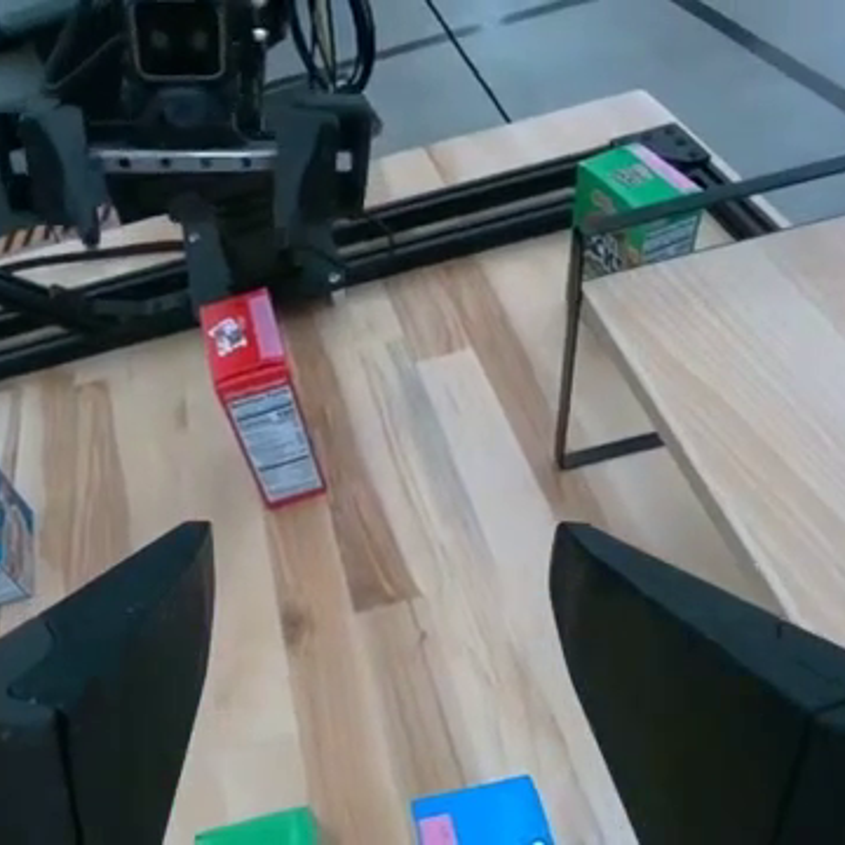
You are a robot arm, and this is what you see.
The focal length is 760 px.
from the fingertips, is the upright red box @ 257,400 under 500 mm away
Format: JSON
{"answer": true}
